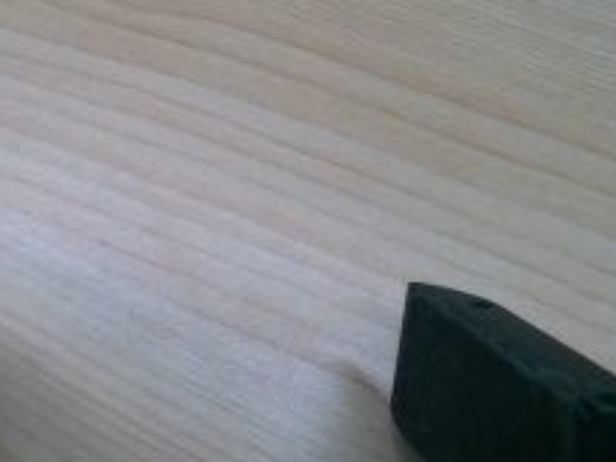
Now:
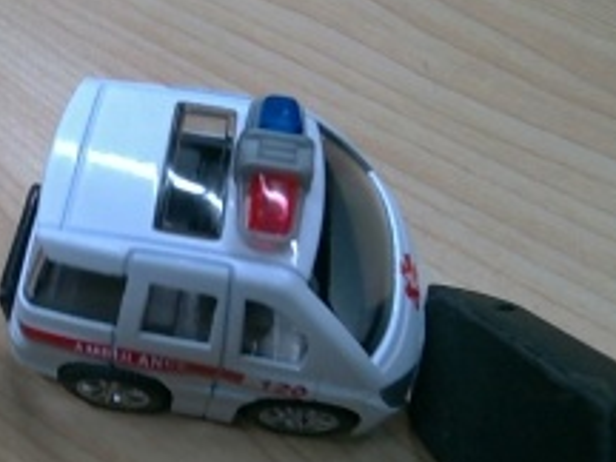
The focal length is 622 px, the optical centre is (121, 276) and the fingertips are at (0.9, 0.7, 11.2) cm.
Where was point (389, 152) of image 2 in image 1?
out of view
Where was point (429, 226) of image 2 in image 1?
out of view
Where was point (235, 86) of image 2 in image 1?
out of view
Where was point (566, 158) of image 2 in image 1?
[72, 65]
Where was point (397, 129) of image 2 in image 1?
out of view
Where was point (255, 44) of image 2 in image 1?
out of view
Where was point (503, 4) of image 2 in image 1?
out of view
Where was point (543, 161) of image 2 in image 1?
[52, 70]
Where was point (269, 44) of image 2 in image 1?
out of view
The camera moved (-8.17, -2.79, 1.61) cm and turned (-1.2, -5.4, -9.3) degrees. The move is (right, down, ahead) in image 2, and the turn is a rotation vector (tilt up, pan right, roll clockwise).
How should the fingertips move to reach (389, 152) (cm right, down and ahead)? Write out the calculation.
Match in image 1: out of view, so can't triangulate
Estimated depth ≈ 12.9 cm
Right of the camera = (x − centre x) × depth ÷ focal length = (389 − 121) × 12.9 ÷ 622 = 5.6 cm
Down from the camera = (y − centre y) × depth ÷ focal length = (152 − 276) × 12.9 ÷ 622 = -2.6 cm
From the fingertips = (right, down, depth) − fingertips = (5.6, -2.6, 12.9) − (0.9, 0.7, 11.2) = (4.7, -3.3, 1.7) cm
Between the fingers? no
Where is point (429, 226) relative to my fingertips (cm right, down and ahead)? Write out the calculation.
Match in image 1: out of view, so can't triangulate
Estimated depth ≈ 12.0 cm
Right of the camera = (x − centre x) × depth ÷ focal length = (429 − 121) × 12.0 ÷ 622 = 5.9 cm
Down from the camera = (y − centre y) × depth ÷ focal length = (226 − 276) × 12.0 ÷ 622 = -1.0 cm
From the fingertips = (right, down, depth) − fingertips = (5.9, -1.0, 12.0) − (0.9, 0.7, 11.2) = (5.0, -1.7, 0.8) cm
Between the fingers? no
